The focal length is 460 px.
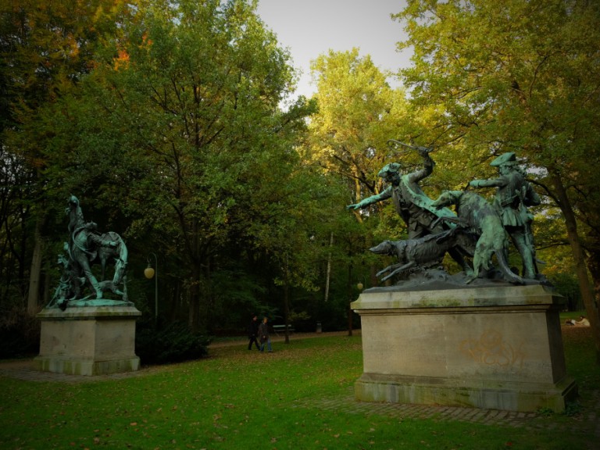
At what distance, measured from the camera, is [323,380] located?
1099cm

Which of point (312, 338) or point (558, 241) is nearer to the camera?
point (558, 241)

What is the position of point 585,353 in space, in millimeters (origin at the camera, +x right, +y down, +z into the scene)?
(9419, 4251, 15652)

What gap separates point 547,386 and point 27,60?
75.6 ft

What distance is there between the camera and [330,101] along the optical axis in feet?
85.8

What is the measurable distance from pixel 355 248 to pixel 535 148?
688 inches

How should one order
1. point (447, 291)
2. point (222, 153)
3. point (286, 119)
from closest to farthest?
1. point (447, 291)
2. point (222, 153)
3. point (286, 119)

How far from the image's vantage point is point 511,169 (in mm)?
8362

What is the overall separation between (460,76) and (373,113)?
1148 centimetres

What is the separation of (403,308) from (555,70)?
943 centimetres

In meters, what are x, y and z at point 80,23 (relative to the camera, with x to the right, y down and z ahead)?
(-10.40, -9.55, 21.08)

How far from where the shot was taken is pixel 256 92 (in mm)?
18133

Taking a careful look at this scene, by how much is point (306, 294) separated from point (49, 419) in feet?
95.7

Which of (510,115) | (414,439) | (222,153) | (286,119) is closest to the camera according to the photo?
(414,439)

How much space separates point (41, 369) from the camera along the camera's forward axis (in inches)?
533

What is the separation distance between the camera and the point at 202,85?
17.7 m

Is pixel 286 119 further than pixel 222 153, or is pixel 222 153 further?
pixel 286 119

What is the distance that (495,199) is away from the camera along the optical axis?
8.35m

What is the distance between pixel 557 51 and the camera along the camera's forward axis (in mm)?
13490

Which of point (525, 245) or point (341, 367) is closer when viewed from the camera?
point (525, 245)

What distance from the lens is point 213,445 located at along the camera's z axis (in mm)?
5782

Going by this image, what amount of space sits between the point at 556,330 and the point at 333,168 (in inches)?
748

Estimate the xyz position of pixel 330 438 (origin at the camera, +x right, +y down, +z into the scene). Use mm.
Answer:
(395, 2777, 5958)
